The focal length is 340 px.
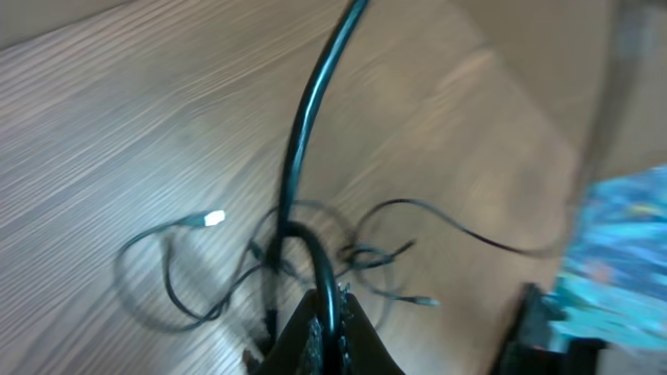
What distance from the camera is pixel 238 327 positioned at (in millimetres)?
388

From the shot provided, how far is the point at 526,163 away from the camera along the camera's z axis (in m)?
0.713

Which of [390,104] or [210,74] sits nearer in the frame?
[210,74]

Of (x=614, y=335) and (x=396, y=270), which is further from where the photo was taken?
(x=614, y=335)

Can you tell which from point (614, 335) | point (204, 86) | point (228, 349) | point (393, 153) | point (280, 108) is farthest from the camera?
point (614, 335)

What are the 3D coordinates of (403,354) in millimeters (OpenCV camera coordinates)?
(96, 232, 469)

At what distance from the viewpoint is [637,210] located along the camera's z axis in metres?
0.830

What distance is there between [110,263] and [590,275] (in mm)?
1256

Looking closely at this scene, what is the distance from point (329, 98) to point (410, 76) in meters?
0.188

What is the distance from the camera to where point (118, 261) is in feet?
1.167

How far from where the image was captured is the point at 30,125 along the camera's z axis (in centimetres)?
35.5

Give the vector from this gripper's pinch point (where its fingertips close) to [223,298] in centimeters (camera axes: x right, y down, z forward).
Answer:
(-12.7, 9.4, 29.5)

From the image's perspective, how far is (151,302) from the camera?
0.359 meters

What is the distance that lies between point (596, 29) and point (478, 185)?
1.251 ft

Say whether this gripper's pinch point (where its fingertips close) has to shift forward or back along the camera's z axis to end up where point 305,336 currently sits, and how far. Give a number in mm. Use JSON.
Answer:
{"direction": "back", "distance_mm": 29}

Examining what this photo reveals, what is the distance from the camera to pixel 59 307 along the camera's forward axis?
12.80 inches

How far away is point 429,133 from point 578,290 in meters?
0.916

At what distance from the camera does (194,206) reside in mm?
404

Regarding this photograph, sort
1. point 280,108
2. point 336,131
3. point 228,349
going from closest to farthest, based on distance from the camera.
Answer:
point 228,349, point 280,108, point 336,131

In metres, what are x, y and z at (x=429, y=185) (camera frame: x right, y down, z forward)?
(0.162, -0.004, 0.577)

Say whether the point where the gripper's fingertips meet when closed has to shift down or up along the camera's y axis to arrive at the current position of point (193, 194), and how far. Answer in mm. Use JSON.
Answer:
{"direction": "up", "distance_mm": 26}

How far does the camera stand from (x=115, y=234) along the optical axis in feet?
1.184

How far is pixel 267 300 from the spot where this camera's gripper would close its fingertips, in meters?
0.342

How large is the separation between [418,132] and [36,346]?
0.568 meters

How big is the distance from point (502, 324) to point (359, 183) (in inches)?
13.46

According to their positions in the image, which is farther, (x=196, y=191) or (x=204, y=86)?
(x=204, y=86)

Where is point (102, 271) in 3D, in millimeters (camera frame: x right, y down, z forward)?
(-240, 86, 348)
